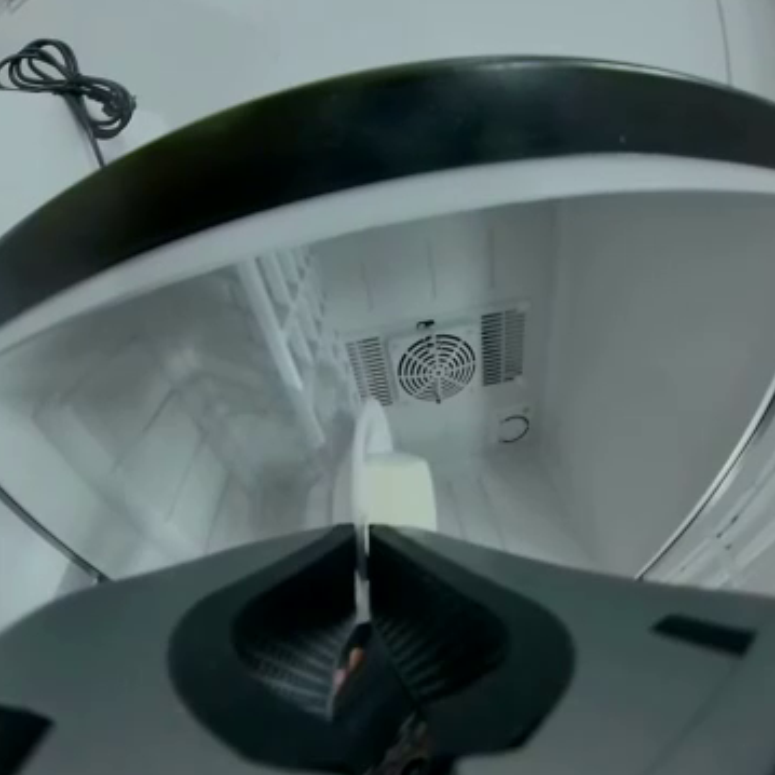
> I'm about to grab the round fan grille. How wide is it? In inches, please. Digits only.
3.1
